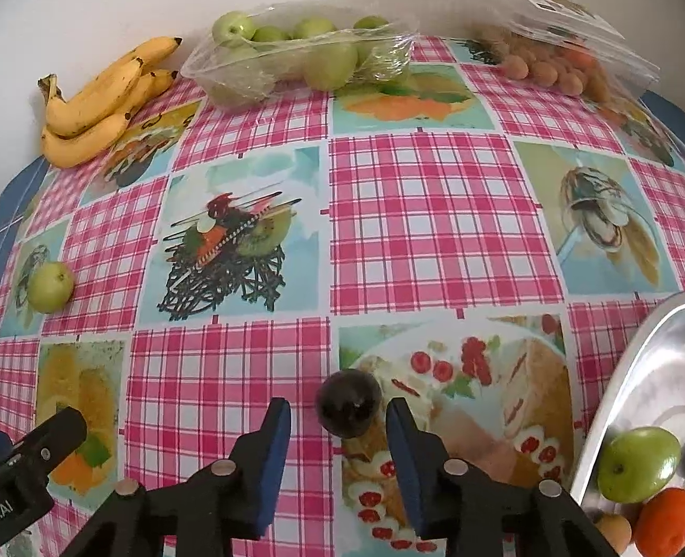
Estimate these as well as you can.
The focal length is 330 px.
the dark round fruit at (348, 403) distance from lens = 111 mm
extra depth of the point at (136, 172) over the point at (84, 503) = 112 mm
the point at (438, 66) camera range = 246 mm
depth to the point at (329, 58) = 196 mm
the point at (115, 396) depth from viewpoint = 148 mm
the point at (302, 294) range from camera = 159 mm
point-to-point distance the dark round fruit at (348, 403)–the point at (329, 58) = 224 mm
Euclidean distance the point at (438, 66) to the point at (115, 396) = 362 mm
